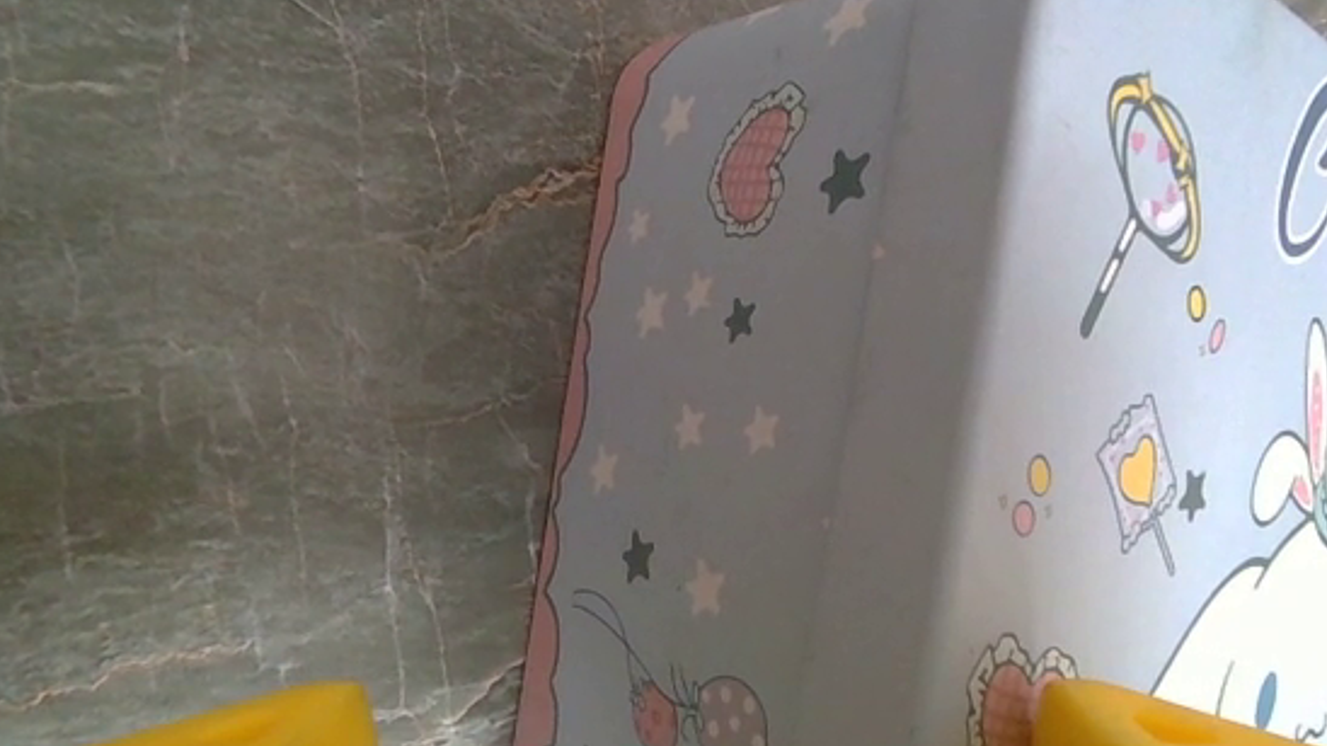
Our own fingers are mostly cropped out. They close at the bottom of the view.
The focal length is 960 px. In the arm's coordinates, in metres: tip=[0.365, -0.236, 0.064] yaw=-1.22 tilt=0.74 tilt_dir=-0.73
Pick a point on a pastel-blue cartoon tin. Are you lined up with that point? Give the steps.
Pastel-blue cartoon tin: at (744, 475)
Spot straight below the gripper: (465, 586)
Error right in the picture ≈ 0.014 m
Error up in the picture ≈ 0.021 m
Picture right, in the arm's axes = (cos(yaw), sin(yaw)) = (cos(-1.22), sin(-1.22)) = (0.344, -0.939)
Picture up, in the arm's axes = (-sin(yaw), cos(yaw)) = (0.939, 0.344)
Move = error right × picture right + error up × picture up = 0.014 × (0.344, -0.939) + 0.021 × (0.939, 0.344) = (0.025, -0.006) m
Goal = tip + move = (0.365, -0.236) + (0.025, -0.006) = (0.390, -0.242) m
Length of the move = √(0.025² + (-0.006)²) = 0.026 m
Lined up (within 0.02 m)? 0.026 ≥ 0.02, so no
